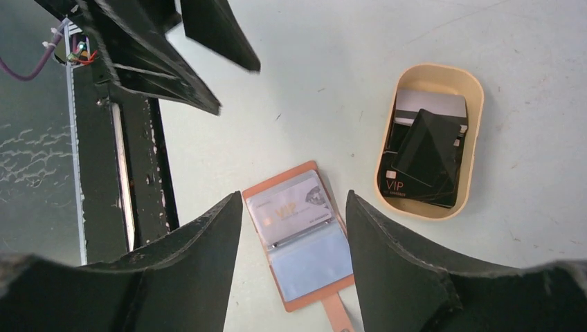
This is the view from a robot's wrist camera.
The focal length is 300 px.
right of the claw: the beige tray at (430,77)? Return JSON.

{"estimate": true}

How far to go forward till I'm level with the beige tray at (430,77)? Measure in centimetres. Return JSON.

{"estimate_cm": 24.7}

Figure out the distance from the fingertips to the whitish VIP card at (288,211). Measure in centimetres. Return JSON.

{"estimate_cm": 22.1}

